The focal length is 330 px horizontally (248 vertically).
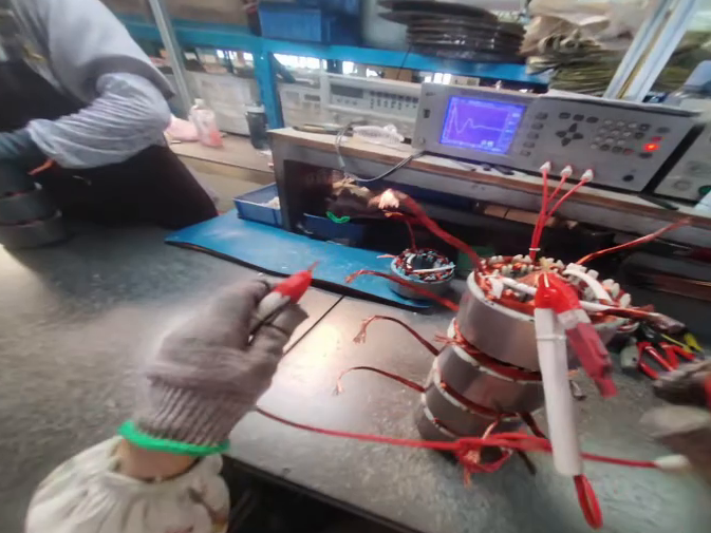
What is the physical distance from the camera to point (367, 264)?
67.6 cm

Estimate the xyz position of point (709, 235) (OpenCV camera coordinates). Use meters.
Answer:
(0.522, -0.061, 0.421)

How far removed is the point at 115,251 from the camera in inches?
29.39

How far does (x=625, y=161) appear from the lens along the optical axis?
44.7cm

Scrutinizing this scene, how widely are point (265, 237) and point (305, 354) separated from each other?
42.4 centimetres

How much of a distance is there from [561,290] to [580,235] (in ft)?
1.89

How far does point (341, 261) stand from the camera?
2.258 ft

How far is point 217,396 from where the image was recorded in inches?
7.81

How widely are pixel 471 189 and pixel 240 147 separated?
1.44 meters

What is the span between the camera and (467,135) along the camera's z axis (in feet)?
1.81

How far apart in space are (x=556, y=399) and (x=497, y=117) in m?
0.55

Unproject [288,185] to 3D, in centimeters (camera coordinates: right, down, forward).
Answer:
(-14.1, -23.1, 76.6)

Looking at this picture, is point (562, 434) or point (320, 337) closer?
point (562, 434)

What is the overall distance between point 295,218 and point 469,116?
1.512 feet

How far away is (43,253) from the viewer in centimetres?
73.0

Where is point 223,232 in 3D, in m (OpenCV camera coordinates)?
(-0.301, -0.101, 0.833)

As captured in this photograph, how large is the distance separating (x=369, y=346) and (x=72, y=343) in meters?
0.42

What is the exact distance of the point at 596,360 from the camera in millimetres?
139

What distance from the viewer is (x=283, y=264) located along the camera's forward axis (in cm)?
69.0
